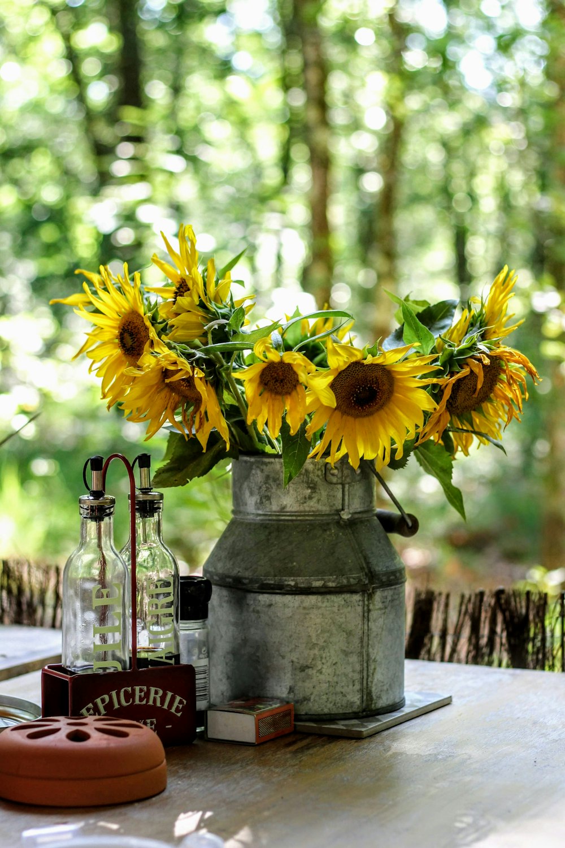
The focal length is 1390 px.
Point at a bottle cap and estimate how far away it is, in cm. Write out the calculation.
Position in the image: (145, 489)
Endpoints: (142, 454), (150, 515)
Size in the image = √((150 − 142)² + (515 − 454)²) = 62 px
Real size ≈ 6.0 cm
Distance = focal length × real size ÷ size in the image = 1390 × 6.0 ÷ 62 = 134.5 cm
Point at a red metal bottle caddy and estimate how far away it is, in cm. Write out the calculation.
Position in the image: (130, 685)
Endpoints: (108, 459), (164, 744)
Size in the image = √((164 − 108)² + (744 − 459)²) = 290 px
Real size ≈ 27.4 cm
Distance = focal length × real size ÷ size in the image = 1390 × 27.4 ÷ 290 = 131.3 cm
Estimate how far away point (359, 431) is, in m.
1.328
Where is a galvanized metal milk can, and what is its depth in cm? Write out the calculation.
Position in the image: (305, 593)
Endpoints: (281, 459), (326, 715)
Size in the image = √((326 − 281)² + (715 − 459)²) = 260 px
Real size ≈ 26.0 cm
Distance = focal length × real size ÷ size in the image = 1390 × 26.0 ÷ 260 = 139.0 cm
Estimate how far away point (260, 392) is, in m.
1.306
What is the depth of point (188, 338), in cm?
133.9
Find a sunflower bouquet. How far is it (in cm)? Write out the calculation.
Position in the image: (299, 374)
Endpoints: (82, 347), (526, 398)
Size in the image = √((526 − 82)² + (398 − 347)²) = 447 px
Real size ≈ 43.1 cm
Distance = focal length × real size ÷ size in the image = 1390 × 43.1 ÷ 447 = 134.0 cm
